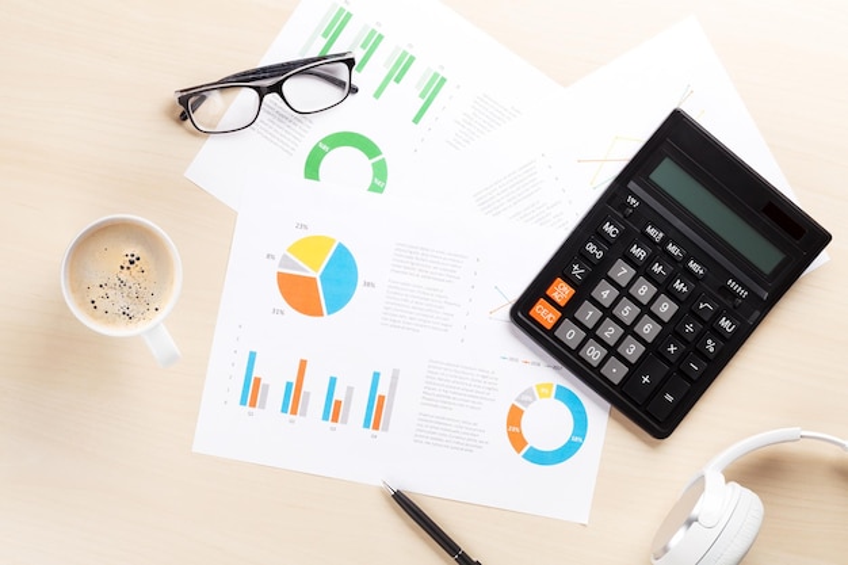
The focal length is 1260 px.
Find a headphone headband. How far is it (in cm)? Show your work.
Pixel: (767, 442)
Edge pixels: (705, 465), (845, 441)
Size in pixels = sqrt((845 - 705)^2 + (465 - 441)^2) = 142 px
True size ≈ 10.5 cm
Depth = focal length * true size / size in pixels = 1260 * 10.5 / 142 = 93.2 cm
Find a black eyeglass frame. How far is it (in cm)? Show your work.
Pixel: (267, 88)
Edge pixels: (179, 105), (355, 64)
Size in pixels = sqrt((355 - 179)^2 + (105 - 64)^2) = 181 px
True size ≈ 13.4 cm
Depth = focal length * true size / size in pixels = 1260 * 13.4 / 181 = 93.3 cm
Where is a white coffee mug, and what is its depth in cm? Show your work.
Pixel: (125, 281)
Edge pixels: (92, 222), (170, 363)
Size in pixels = sqrt((170 - 92)^2 + (363 - 222)^2) = 161 px
True size ≈ 11.5 cm
Depth = focal length * true size / size in pixels = 1260 * 11.5 / 161 = 90.0 cm
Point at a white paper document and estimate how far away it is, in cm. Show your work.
Pixel: (393, 352)
Edge pixels: (230, 267), (596, 462)
Size in pixels = sqrt((596 - 230)^2 + (462 - 267)^2) = 415 px
True size ≈ 31.2 cm
Depth = focal length * true size / size in pixels = 1260 * 31.2 / 415 = 94.7 cm
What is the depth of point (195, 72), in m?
0.939
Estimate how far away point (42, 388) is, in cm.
93.9
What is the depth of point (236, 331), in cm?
94.4
